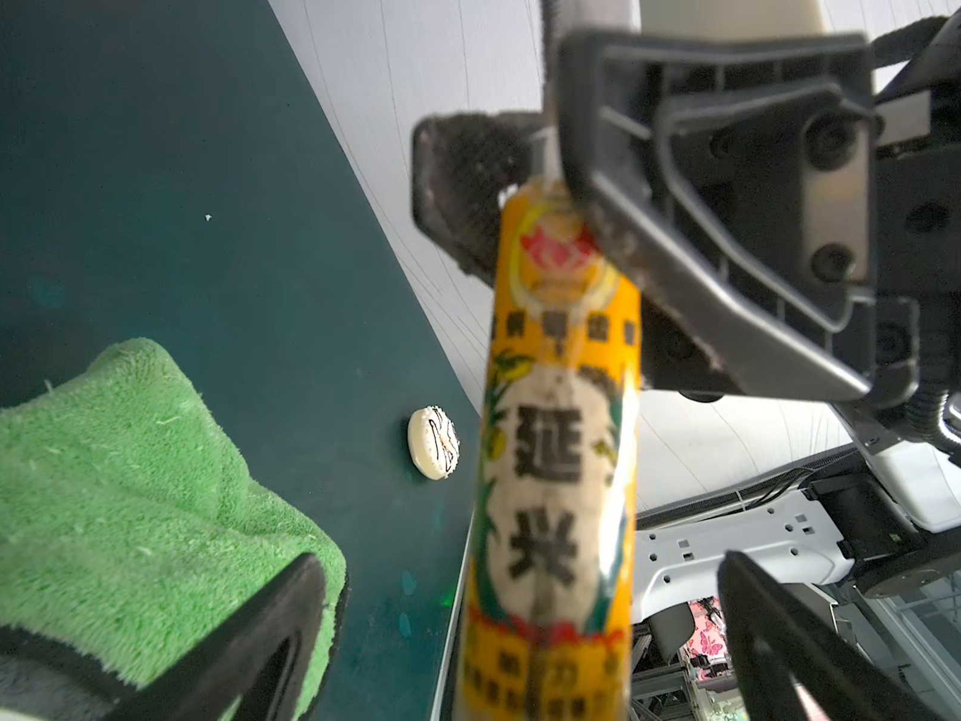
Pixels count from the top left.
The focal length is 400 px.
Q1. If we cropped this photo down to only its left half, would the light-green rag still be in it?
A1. Yes

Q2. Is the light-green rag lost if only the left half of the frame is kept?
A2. No

